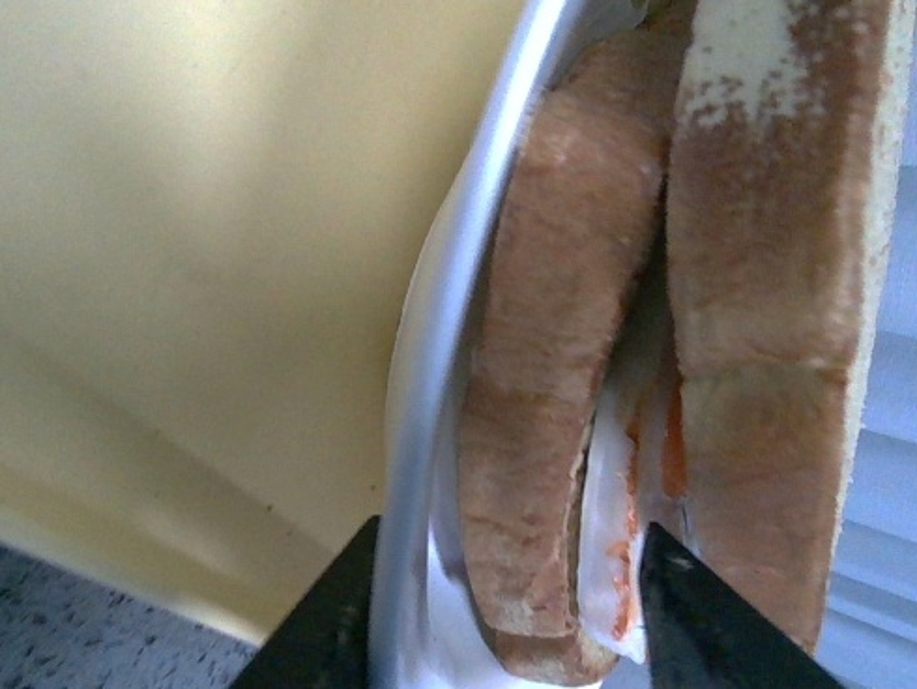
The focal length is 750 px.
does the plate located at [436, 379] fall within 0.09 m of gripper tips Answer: yep
